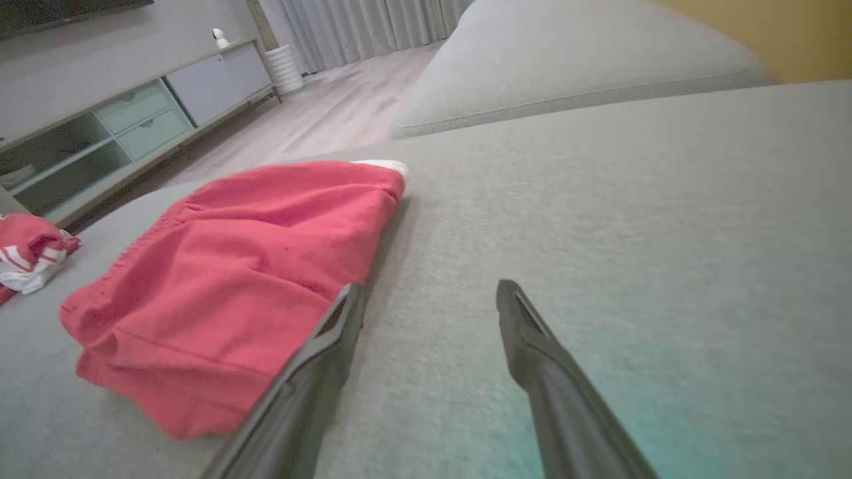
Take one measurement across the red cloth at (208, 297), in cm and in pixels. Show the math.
Actual span ≈ 15.7 cm
Endpoints: (124, 394), (327, 162)
Apparent span = sqrt((327 - 124)^2 + (394 - 162)^2) = 308 px
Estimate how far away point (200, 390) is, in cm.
13.2
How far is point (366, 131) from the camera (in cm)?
163.2
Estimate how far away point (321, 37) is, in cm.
332.3
